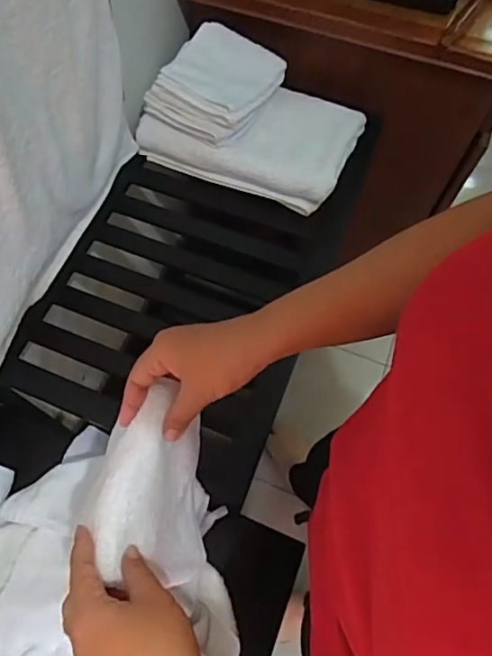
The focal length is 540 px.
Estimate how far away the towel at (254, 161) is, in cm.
92.8
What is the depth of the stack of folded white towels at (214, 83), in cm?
88.0
